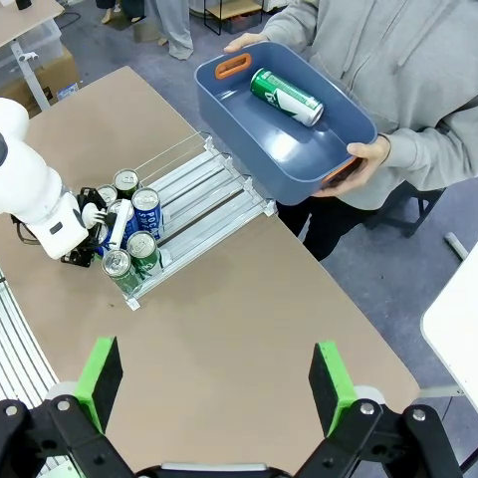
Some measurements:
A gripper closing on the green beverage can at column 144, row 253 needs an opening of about 5 centimeters.
